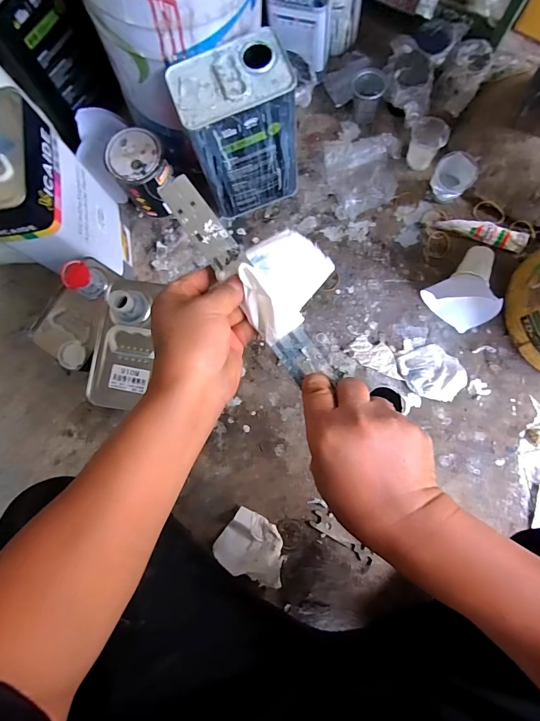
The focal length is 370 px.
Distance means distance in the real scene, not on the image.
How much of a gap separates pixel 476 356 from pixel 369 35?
73.7 centimetres

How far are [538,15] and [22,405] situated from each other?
4.430 feet

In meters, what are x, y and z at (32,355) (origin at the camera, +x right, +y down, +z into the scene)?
(-0.512, -0.011, 0.794)

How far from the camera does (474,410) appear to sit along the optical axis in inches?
26.70

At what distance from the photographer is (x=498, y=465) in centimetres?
66.0

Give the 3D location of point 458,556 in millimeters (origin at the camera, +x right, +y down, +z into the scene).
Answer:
(123, 127, 240)

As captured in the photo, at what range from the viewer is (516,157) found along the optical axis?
2.214 ft

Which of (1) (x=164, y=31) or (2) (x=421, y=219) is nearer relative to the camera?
(1) (x=164, y=31)

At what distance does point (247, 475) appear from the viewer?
2.308ft

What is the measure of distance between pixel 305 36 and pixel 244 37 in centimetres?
25.4

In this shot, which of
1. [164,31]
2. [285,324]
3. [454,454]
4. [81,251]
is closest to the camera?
[285,324]

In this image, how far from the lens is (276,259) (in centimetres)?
35.3

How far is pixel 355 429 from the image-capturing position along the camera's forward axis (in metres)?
0.259

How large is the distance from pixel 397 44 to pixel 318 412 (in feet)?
2.668

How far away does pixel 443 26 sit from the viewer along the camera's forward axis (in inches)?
28.45

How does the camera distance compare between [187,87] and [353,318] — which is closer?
[187,87]

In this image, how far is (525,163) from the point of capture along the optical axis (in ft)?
2.199

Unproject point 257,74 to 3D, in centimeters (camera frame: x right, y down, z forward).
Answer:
(-1.7, -40.9, 52.8)

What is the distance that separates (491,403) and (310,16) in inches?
31.29

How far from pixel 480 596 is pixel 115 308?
0.460m

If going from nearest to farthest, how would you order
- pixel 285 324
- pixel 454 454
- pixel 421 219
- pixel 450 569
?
1. pixel 450 569
2. pixel 285 324
3. pixel 454 454
4. pixel 421 219

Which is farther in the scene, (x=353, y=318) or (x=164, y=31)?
(x=353, y=318)

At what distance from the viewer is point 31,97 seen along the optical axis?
70.0 centimetres
